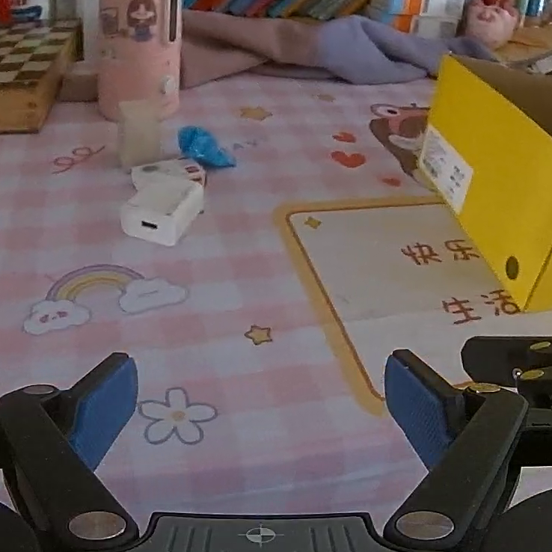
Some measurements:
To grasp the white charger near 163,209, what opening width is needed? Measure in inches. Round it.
2
